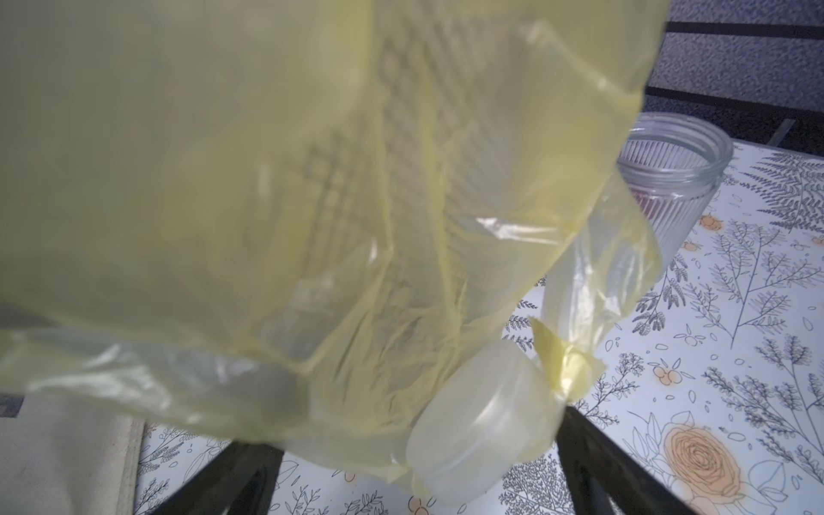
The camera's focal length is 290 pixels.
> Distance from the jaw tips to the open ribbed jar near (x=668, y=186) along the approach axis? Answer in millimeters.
116 millimeters
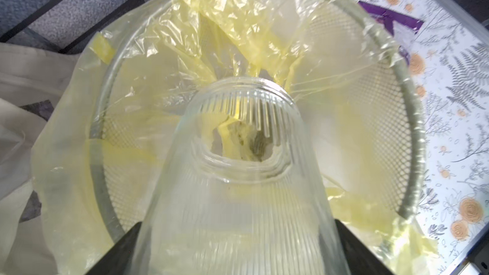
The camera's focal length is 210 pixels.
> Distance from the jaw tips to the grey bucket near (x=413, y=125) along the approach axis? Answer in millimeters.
61 millimeters
